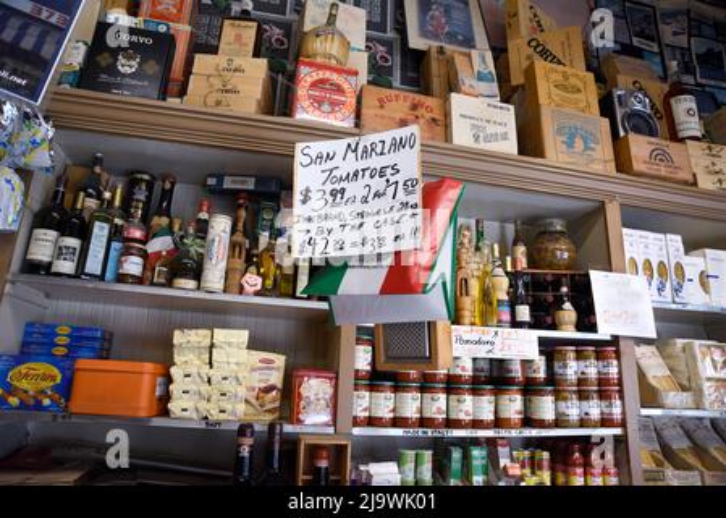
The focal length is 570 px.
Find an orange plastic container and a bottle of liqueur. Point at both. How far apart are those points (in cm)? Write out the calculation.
Orange plastic container: at (118, 389), depth: about 156.6 cm
Bottle of liqueur: at (46, 232), depth: about 165.9 cm
Difference in the image plane: about 50.4 cm
Depth difference = 165.9 - 156.6 = 9.3 cm
Total distance = sqrt(difference in the image plane^2 + depth difference^2) = sqrt(50.4^2 + 9.3^2) = 51.3 cm
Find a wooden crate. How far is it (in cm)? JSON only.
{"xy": [403, 112], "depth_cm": 190.5}
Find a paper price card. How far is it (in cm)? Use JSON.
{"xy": [358, 195], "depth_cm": 119.6}
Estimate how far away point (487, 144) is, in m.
1.943
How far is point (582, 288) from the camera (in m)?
2.007
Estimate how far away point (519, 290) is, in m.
2.002
